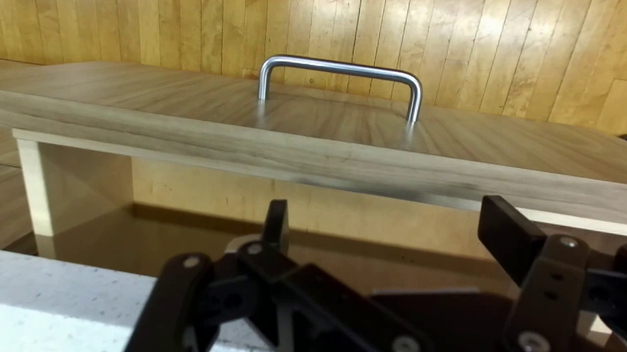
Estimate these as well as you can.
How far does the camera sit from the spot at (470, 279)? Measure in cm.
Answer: About 31.3 centimetres
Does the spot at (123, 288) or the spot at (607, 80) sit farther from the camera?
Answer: The spot at (607, 80)
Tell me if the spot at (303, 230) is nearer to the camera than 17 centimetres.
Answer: No
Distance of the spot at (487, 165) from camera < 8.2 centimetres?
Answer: No
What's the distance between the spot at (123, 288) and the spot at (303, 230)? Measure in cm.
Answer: About 15.4 centimetres
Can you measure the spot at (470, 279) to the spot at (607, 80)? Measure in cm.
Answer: About 87.3 centimetres
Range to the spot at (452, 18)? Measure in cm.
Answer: About 86.8 centimetres
